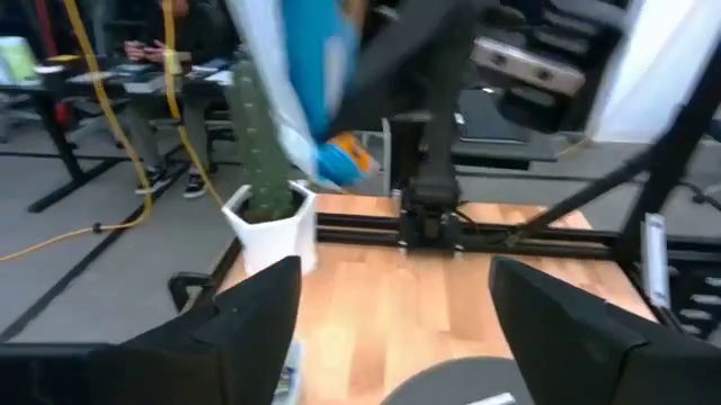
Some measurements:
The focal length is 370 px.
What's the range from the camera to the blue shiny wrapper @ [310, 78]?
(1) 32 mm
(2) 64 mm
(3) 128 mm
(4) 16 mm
(3)
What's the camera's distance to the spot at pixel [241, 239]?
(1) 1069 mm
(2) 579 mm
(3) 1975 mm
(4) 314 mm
(2)
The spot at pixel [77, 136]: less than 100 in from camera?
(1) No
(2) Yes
(1)
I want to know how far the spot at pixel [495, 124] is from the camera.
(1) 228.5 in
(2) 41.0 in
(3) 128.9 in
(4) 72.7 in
(2)
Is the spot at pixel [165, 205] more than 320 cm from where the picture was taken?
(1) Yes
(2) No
(2)
